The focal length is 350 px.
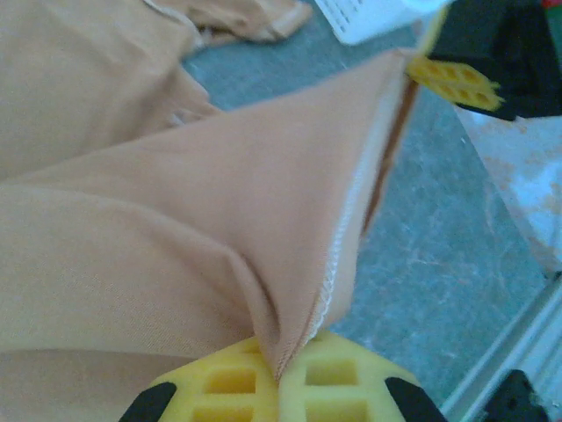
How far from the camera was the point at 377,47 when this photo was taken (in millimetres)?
446

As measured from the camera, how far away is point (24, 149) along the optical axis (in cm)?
23.7

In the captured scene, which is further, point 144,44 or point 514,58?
point 144,44

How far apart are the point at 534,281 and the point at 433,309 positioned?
0.675ft

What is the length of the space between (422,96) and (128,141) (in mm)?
382

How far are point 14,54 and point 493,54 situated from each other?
1.012 feet

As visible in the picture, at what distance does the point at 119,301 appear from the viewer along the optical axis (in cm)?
20.3

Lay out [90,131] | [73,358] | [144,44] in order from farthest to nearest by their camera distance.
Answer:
1. [144,44]
2. [90,131]
3. [73,358]

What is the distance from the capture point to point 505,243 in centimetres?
45.6

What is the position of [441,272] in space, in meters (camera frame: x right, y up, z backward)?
(0.185, -0.069, -0.386)

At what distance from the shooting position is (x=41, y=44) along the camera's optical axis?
26.1 cm

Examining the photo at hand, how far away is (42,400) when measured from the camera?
205 mm

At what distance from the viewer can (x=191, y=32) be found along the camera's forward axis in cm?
32.5

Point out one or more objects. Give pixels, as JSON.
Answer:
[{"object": "taut t-shirt", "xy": [176, 220]}]

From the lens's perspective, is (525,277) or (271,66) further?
(525,277)

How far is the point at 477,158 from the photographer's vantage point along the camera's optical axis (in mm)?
481

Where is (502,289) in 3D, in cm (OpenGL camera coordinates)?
(28.3, -9.7, -42.8)

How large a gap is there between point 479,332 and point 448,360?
62mm
